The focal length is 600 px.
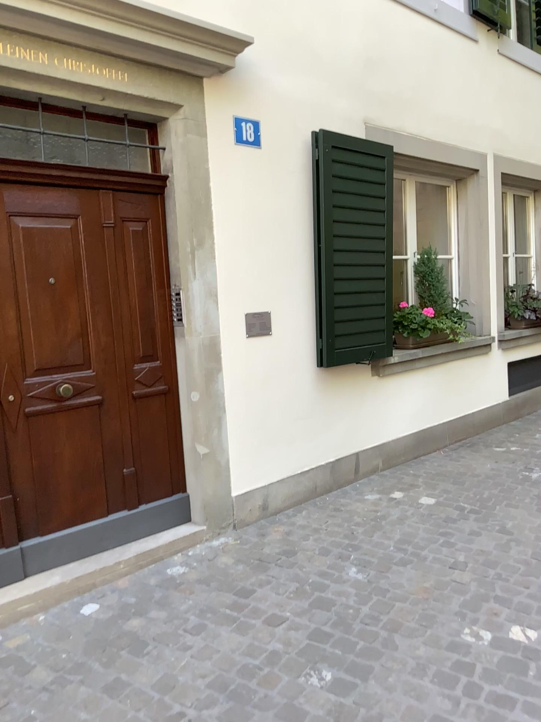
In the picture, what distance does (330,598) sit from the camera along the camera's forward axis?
275cm

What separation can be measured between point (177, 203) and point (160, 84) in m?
0.60

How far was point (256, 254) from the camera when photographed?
3.63m

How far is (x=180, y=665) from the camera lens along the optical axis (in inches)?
90.7

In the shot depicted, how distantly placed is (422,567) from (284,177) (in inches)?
94.1

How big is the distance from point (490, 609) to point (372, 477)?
5.91 ft

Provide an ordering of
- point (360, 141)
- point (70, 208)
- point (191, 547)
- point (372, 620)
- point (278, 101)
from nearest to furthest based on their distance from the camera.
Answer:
point (372, 620) → point (70, 208) → point (191, 547) → point (278, 101) → point (360, 141)

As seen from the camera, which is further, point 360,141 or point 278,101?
point 360,141

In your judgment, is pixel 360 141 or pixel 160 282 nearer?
pixel 160 282

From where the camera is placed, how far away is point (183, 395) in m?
3.37

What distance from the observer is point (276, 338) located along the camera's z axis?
3.77 meters

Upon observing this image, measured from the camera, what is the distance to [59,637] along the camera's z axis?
2.53 meters

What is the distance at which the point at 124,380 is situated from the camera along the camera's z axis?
3.24 m

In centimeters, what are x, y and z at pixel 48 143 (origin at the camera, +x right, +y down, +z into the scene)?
(-107, -103, 287)

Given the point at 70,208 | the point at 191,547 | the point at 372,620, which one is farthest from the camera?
the point at 191,547

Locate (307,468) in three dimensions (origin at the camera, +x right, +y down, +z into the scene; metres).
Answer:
(0.24, 0.72, 3.98)

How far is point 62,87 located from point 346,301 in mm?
2139

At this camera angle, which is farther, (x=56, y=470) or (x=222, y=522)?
(x=222, y=522)

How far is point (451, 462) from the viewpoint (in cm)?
462

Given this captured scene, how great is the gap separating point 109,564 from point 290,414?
1.44 m

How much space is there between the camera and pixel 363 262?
4141mm

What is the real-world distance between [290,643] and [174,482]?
1.30m

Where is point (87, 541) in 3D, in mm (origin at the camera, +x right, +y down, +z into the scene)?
(-944, 935, 3074)
